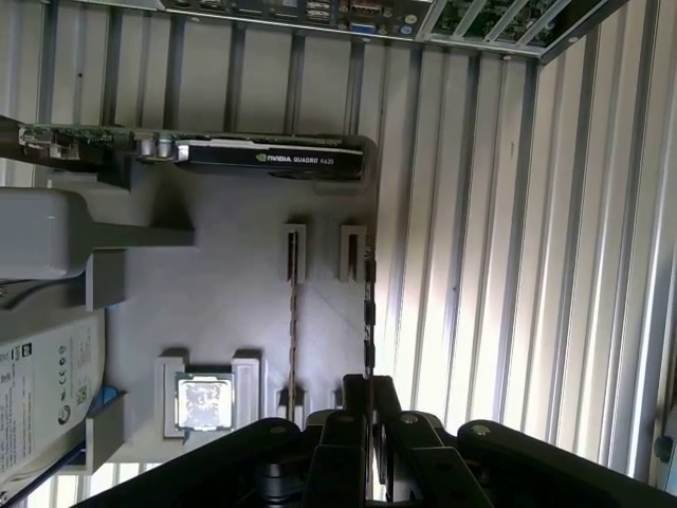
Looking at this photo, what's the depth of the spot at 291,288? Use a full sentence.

The camera is separated from the spot at 291,288 by 26.8 cm.

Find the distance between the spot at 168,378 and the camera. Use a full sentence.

From where the picture was taken, the spot at 168,378 is about 25.9 cm away.

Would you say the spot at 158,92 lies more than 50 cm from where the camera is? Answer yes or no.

no

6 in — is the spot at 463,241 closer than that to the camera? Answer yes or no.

no

